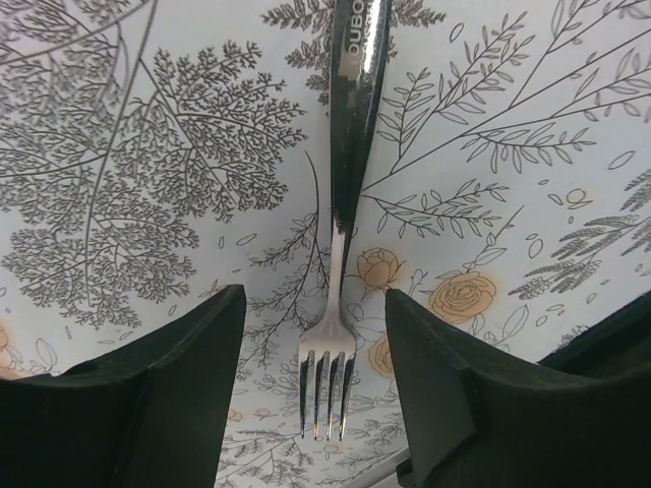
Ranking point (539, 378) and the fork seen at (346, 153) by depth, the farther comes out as the fork seen at (346, 153).
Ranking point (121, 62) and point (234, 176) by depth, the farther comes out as point (234, 176).
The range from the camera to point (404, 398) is 0.12 meters.
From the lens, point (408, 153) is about 0.13 meters away.
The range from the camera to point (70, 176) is 0.14 meters.
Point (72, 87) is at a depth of 0.12 meters.
